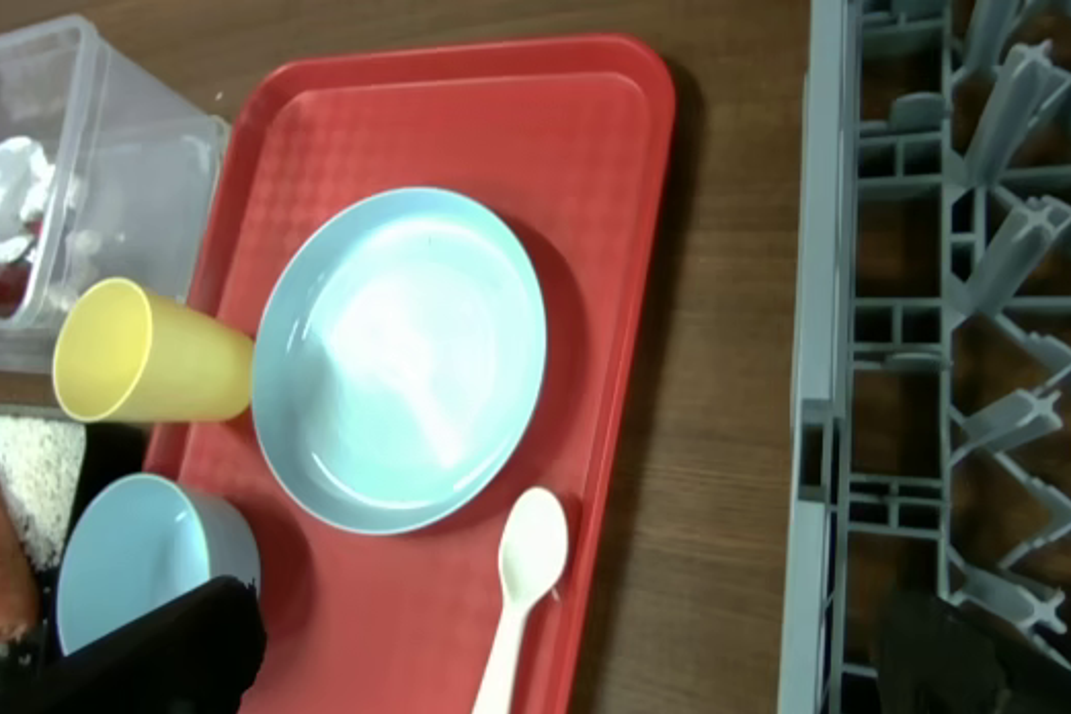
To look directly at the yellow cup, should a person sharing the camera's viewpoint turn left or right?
left
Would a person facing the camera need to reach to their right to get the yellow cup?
yes
